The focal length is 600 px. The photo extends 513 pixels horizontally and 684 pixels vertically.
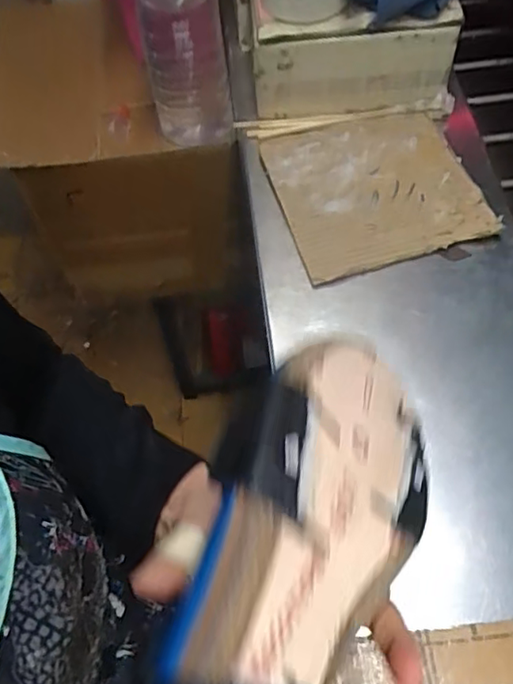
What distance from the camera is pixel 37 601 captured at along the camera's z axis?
0.229 metres

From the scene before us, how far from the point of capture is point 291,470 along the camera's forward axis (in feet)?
0.649

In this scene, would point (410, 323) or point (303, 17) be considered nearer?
point (410, 323)

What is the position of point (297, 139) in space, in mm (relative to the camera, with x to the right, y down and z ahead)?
(41, -199, 609)

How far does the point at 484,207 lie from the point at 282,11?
0.258 m

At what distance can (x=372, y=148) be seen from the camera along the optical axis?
24.28 inches

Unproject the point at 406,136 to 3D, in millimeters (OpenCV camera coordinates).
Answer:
(151, -205, 617)

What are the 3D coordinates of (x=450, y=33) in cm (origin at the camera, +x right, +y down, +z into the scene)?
(18.1, -28.6, 57.9)

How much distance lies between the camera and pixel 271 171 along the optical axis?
58.7 centimetres

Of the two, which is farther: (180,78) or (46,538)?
(180,78)

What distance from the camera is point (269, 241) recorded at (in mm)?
550

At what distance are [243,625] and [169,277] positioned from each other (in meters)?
0.810

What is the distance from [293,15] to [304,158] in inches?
4.80

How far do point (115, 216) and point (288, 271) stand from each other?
381mm

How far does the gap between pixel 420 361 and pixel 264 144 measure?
278 millimetres

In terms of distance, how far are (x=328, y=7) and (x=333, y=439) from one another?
481 mm

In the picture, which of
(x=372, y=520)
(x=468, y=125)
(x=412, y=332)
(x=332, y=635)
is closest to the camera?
(x=332, y=635)

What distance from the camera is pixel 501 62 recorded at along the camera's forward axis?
75.5 centimetres

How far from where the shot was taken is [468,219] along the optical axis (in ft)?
1.768

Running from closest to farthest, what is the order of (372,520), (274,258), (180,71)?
(372,520) → (274,258) → (180,71)

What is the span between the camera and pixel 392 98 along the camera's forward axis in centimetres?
61.5

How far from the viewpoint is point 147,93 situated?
0.758 metres

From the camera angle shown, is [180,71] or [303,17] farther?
[180,71]
